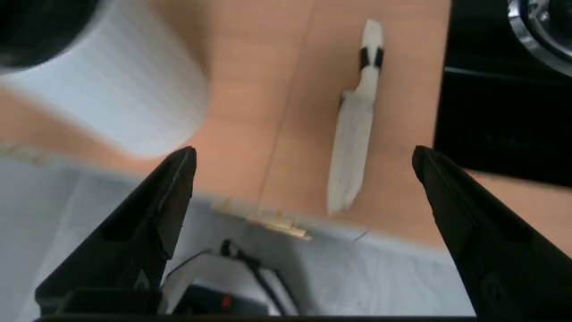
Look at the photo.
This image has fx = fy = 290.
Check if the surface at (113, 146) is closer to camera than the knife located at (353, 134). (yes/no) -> no
